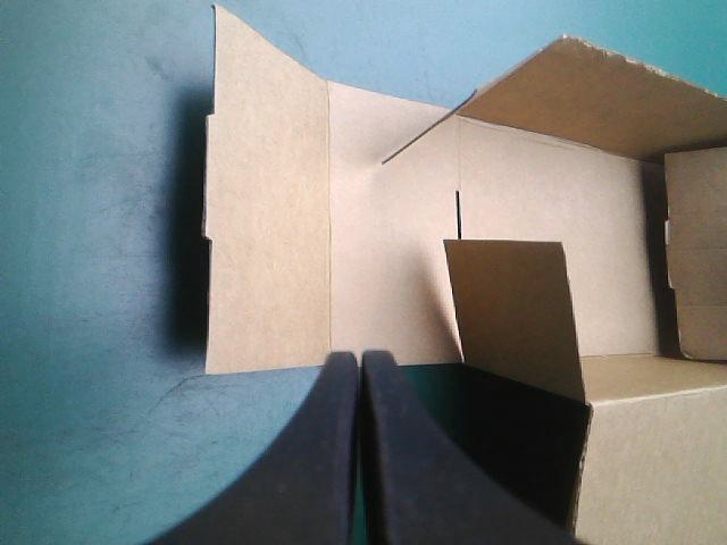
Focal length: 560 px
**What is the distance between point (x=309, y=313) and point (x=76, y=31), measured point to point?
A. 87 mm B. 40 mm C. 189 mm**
C

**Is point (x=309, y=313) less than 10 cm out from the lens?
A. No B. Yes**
A

